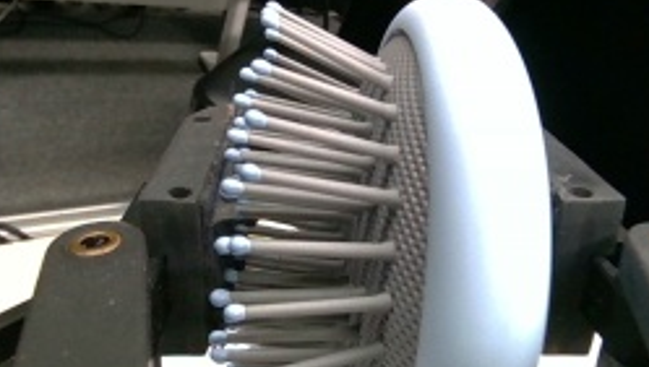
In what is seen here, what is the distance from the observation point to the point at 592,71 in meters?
1.197

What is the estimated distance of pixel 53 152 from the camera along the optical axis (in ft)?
4.583

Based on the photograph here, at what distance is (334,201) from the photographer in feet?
0.297

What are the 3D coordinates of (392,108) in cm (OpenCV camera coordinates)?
(1.1, -1.3, 9.3)

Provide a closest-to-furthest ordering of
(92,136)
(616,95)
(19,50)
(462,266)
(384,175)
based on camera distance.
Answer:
(462,266), (384,175), (616,95), (92,136), (19,50)

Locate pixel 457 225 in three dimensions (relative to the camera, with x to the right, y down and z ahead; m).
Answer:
(0.017, 0.005, 0.072)

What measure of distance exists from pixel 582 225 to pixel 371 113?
1.43 inches

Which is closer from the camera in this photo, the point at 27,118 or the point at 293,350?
the point at 293,350

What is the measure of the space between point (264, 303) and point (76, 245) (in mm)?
28

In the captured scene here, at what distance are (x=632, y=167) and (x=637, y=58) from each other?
0.222 metres

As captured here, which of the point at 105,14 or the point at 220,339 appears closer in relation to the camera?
the point at 220,339

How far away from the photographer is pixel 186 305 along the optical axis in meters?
0.086

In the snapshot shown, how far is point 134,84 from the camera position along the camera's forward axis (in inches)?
67.96

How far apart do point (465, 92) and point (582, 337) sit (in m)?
0.044

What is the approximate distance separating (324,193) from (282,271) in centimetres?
1.5

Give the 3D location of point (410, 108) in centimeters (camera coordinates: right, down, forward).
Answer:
(1.4, -1.2, 8.9)

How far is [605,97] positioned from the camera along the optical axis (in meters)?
1.183

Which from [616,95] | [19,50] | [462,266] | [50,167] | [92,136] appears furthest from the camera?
[19,50]

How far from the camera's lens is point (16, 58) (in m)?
1.633

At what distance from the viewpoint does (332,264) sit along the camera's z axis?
0.093 metres

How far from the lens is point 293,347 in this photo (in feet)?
0.295

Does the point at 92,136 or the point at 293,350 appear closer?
the point at 293,350
